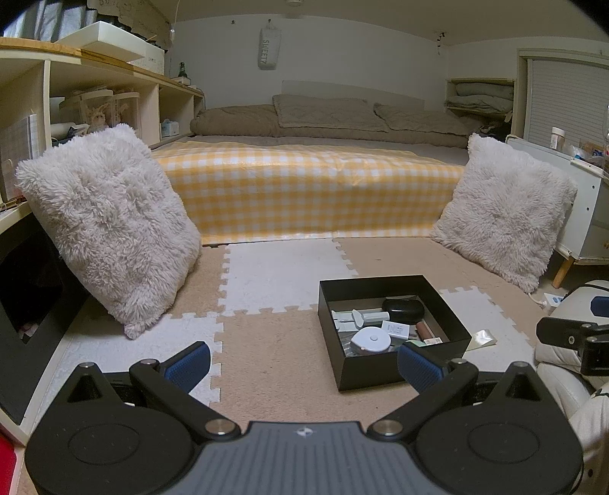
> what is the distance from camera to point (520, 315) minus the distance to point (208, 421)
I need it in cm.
My estimate is 42.8 cm.
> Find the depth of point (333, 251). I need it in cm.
Approximately 70.8 cm.
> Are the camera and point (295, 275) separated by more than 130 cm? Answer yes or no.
No
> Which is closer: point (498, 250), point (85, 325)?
Point (85, 325) is the nearer one.
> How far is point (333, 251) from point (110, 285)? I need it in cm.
Close to 51.1 cm.
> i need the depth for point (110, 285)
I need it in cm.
It's 37.2 cm away.
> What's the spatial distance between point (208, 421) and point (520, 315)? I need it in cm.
Roughly 66.4 cm in a straight line.
